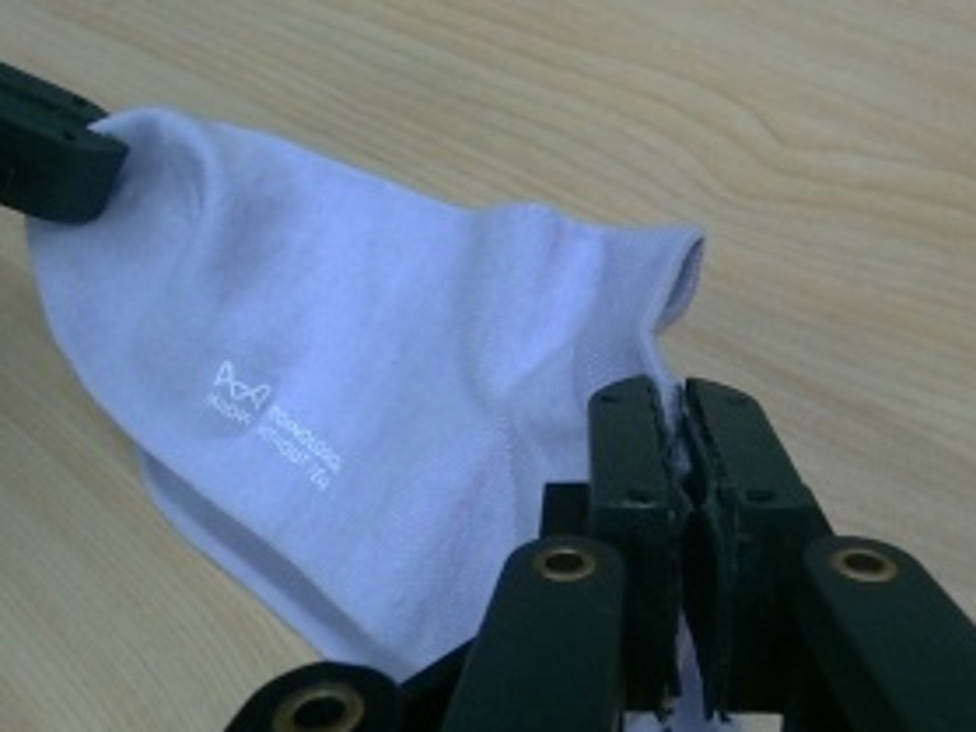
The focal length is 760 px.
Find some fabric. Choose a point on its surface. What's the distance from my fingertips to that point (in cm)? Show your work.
Where the fingertips would meet: at (660, 436), depth ~ 11.2 cm
Fabric: at (348, 341), depth ~ 15.8 cm
Ahead = object depth - fingertip depth = 15.8 - 11.2 = 4.6 cm
Right of the fingertips ~ -6.1 cm
Down from the fingertips ~ -1.7 cm
Straight-line distance = sqrt(ahead**2 + right**2 + down**2) = sqrt(4.6**2 + (-6.1)**2 + (-1.7)**2) = 7.8 cm
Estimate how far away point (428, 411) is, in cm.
13.5
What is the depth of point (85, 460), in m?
0.207
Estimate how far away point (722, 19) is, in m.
0.268
